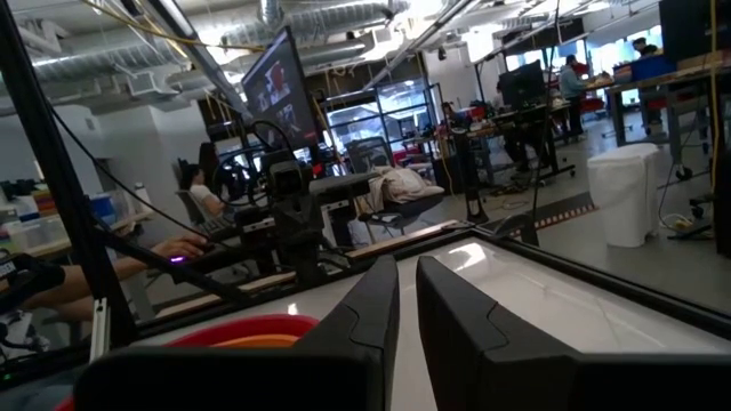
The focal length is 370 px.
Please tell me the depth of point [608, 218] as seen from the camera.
The depth is 225.7 centimetres.
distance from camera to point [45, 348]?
Roughly 76.7 centimetres.
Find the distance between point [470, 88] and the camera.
I'd estimate 492.2 centimetres.
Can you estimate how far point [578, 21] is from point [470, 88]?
Around 145.3 centimetres.
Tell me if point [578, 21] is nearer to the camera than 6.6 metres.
yes
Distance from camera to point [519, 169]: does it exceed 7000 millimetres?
no
